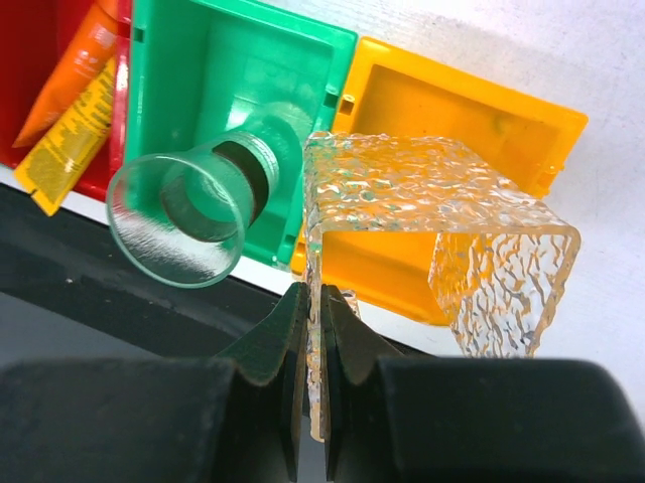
Checking: how far is point (518, 219) from my camera right now?
=> 12.0 cm
Point (406, 188) vs point (396, 219): how much deeper into the scene is the first?
=> 2.3 cm
In terms of distance to the camera, which is greater: the orange bin at (454, 106) or point (128, 407)?
=> the orange bin at (454, 106)
Which object lies further away from the lens, point (72, 255) or point (592, 50)?
=> point (72, 255)
I need the actual distance from point (592, 50) to point (396, 219), not the on-screen one.
=> 22.5 cm
How far is point (142, 313) from where the picture was taken?
=> 41.4 cm
Determine the distance from point (518, 219) to the orange bin at (454, 106).
=> 17.4 cm
how far away is point (142, 313) from point (128, 407)
=> 42.5 cm
